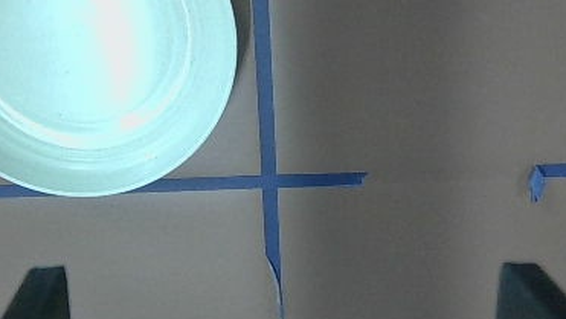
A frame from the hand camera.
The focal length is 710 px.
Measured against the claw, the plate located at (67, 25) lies left.
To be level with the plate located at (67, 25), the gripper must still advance 274mm.
